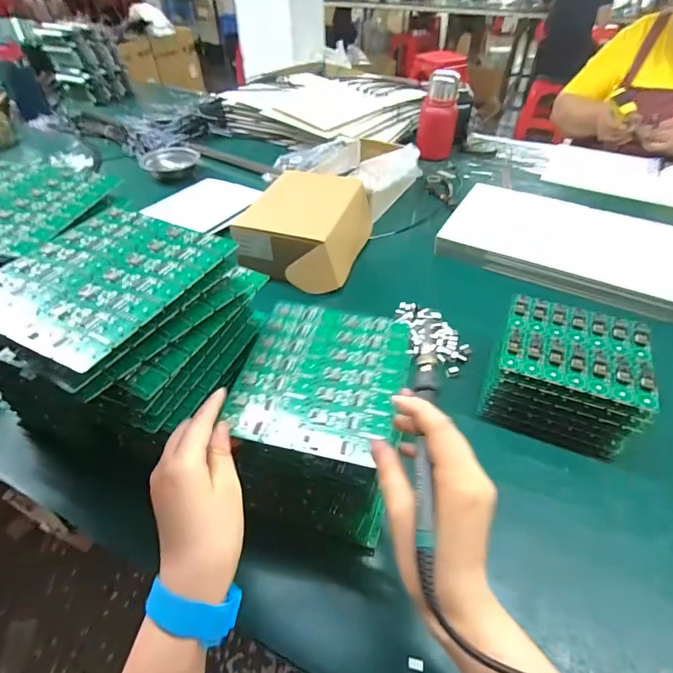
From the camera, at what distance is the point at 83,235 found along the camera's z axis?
33.8 cm

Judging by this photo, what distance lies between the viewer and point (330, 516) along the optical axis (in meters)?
0.387

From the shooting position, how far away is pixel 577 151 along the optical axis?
3.305ft

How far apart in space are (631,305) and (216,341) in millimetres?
599

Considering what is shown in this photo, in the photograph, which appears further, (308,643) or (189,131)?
(189,131)

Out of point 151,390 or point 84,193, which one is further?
point 84,193

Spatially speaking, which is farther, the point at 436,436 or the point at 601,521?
the point at 601,521

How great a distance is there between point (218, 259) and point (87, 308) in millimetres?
96

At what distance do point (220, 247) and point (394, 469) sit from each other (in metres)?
0.214

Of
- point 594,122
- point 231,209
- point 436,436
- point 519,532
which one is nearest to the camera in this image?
point 436,436

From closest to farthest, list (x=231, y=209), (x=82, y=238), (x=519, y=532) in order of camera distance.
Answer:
(x=82, y=238) → (x=519, y=532) → (x=231, y=209)

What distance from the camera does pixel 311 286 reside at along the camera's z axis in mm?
624

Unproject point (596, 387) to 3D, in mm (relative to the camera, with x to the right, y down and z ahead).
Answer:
(264, 52, 417)

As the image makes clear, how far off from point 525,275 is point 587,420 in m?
0.305

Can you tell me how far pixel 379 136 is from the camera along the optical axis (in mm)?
975

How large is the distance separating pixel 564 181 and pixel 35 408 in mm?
1066

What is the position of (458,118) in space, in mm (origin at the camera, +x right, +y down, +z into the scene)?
(296, -528, 992)

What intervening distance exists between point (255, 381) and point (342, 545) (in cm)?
17.3

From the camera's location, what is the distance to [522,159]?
101.0 cm

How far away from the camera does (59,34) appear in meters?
1.174

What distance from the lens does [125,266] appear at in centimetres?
31.0

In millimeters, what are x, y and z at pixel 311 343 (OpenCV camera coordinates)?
(-23, 7, 381)

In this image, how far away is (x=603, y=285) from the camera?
2.004 feet
